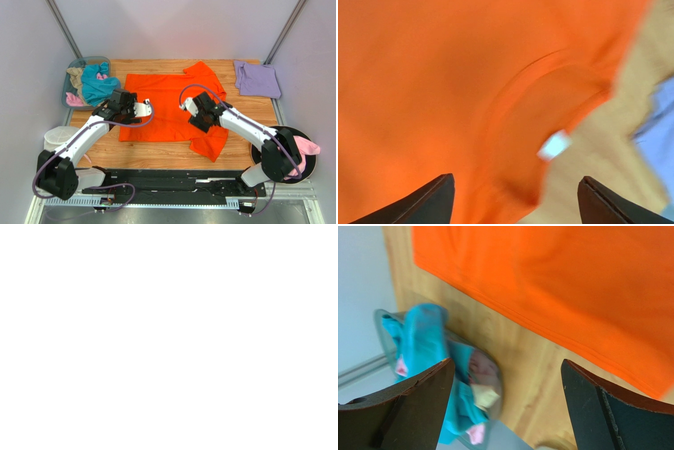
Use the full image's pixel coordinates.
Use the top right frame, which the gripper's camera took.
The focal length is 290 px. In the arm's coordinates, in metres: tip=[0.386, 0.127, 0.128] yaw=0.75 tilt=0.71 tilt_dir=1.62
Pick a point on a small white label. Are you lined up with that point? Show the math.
Small white label: pixel (555, 145)
Where the gripper would land if lowered straight down: (451, 126)
Error right in the image ≈ 0.109 m
Error up in the image ≈ -0.037 m
Image right, in the arm's axes = (cos(yaw), sin(yaw)) = (cos(0.75), sin(0.75)) = (0.732, 0.682)
Image up, in the arm's axes = (-sin(yaw), cos(yaw)) = (-0.682, 0.732)
Move = error right · image right + error up · image up = 0.109 · (0.732, 0.682) + (-0.037) · (-0.682, 0.732) = (0.105, 0.047) m
Target = tip + move = (0.386, 0.127) + (0.105, 0.047) = (0.491, 0.174) m
Length of the move = √(0.105² + 0.047²) = 0.115 m
Lined up (within 0.02 m)? 0.115 ≥ 0.02, so no
